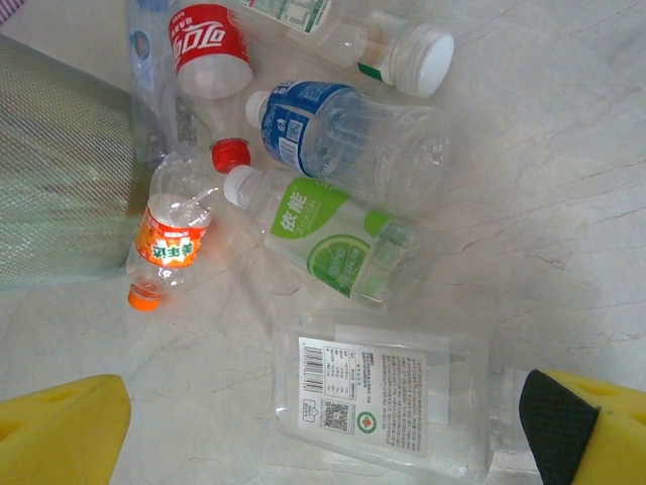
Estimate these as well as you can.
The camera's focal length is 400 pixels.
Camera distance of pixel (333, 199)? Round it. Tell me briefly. Approximately 25 centimeters.
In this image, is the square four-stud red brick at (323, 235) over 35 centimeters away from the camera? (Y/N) There isn't a square four-stud red brick in this view.
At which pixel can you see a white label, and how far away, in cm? (384, 399), 23 centimeters
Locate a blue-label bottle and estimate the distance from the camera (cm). (343, 132), 23 centimeters
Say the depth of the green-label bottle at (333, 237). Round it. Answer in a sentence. Its depth is about 25 centimeters.
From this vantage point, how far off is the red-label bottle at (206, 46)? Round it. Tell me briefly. Estimated at 30 centimeters.
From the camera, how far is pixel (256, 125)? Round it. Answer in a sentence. The camera is 32 centimeters from pixel (256, 125).
